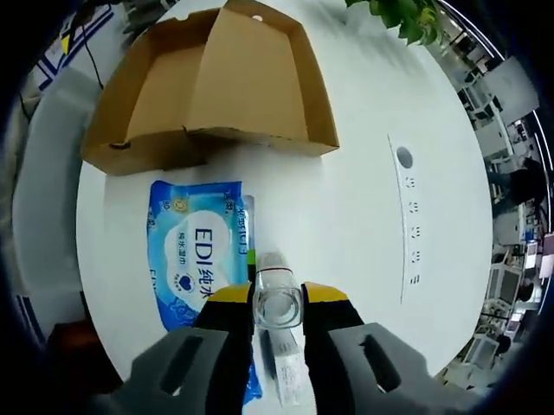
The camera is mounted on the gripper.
between the surface at (323, 303) and the surface at (148, 162) which is further from camera

surface at (148, 162)

Measure how far the surface at (299, 239) and the surface at (228, 51) are from each other. In cm, please. A rough figure will do.

26

Give me the depth of the surface at (168, 300). In cm, please. A rough figure will do.

15

For this image, is the camera closer to the surface at (423, 237) or not, when compared with the surface at (323, 132)?

no

Distance of the surface at (299, 239) from the lens in cm? A rough figure will do.

22

how far the surface at (323, 303) from the surface at (168, 300)
In cm, please. A rough figure will do.

17

